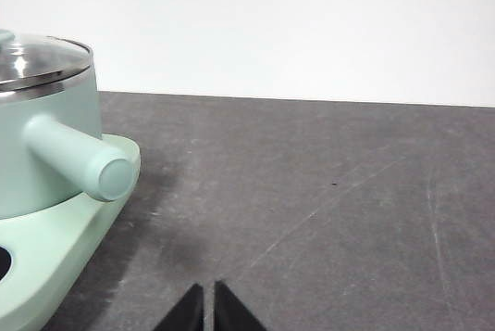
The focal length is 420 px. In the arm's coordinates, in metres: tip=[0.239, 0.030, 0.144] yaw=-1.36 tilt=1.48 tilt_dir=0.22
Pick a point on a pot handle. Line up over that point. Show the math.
Pot handle: at (79, 156)
Spot straight below the gripper: below the picture
Offset right in the picture: about -0.071 m
Offset up in the picture: about 0.121 m
Picture right, in the arm's axes = (cos(yaw), sin(yaw)) = (cos(-1.36), sin(-1.36)) = (0.209, -0.978)
Picture up, in the arm's axes = (-sin(yaw), cos(yaw)) = (0.978, 0.209)
Move = offset right * picture right + offset up * picture up = -0.071 * (0.209, -0.978) + 0.121 * (0.978, 0.209) = (0.103, 0.095) m
Goal = tip + move = (0.239, 0.030) + (0.103, 0.095) = (0.342, 0.125) m
Distance to move = sqrt(0.103^2 + 0.095^2) = 0.140 m
Lined up already (within 0.02 m)? 0.140 >= 0.02, so no
